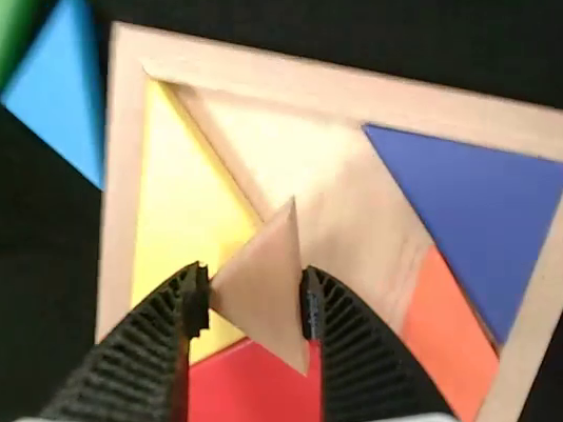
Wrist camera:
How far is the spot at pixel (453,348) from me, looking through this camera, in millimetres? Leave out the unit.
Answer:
139
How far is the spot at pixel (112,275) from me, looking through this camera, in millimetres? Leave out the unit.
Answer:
150
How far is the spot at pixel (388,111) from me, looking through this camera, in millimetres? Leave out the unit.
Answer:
125
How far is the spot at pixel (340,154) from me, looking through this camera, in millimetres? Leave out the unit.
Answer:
132
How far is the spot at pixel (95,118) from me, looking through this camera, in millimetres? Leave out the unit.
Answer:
135
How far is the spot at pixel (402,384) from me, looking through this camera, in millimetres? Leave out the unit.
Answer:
89
